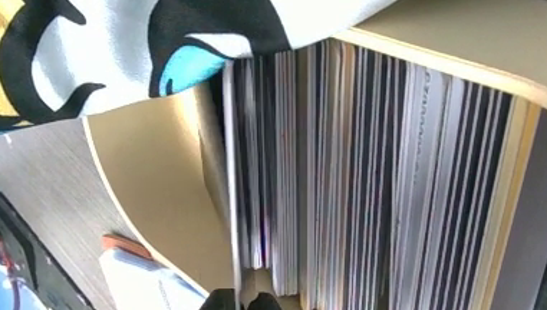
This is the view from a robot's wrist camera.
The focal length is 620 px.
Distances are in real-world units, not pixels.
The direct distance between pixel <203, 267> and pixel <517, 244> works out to 0.106 meters.
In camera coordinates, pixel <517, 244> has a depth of 0.133 meters.
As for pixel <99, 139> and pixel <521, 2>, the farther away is pixel <99, 139>.
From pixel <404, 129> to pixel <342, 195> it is 0.027 meters.
